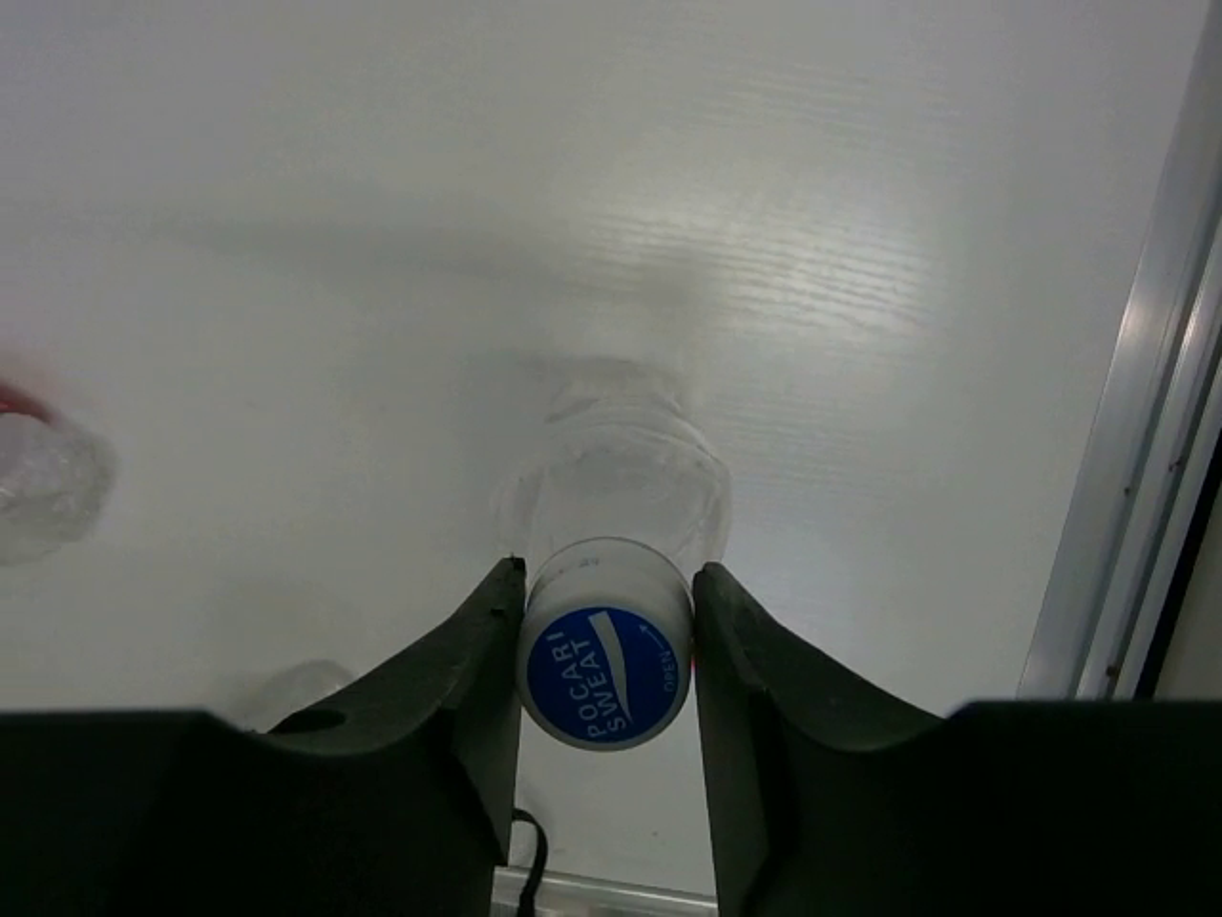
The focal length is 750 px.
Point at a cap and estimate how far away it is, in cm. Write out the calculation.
Location: (604, 648)
Edge pixels: (600, 750), (609, 540)
Size in pixels = √((609 − 600)² + (750 − 540)²) = 210 px
Actual size ≈ 3.5 cm
Distance from the camera = focal length × actual size / size in pixels = 750 × 3.5 / 210 = 12.5 cm
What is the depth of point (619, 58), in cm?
30.0
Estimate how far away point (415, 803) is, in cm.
6.2
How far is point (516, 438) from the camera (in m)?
0.340
